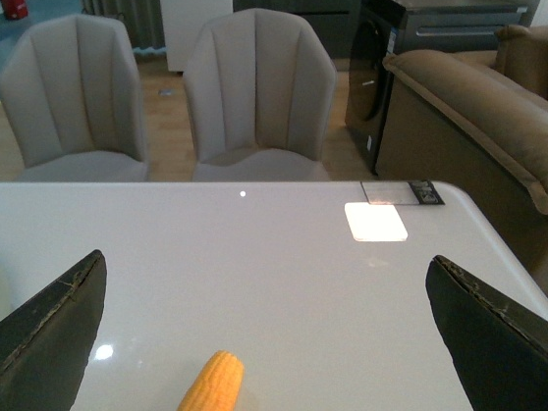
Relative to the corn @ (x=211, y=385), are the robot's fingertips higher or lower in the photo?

higher

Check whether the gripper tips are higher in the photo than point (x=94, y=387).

yes

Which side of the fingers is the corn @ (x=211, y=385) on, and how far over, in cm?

left: 3.0 centimeters

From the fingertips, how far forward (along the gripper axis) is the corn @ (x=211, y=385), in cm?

14.8 centimeters

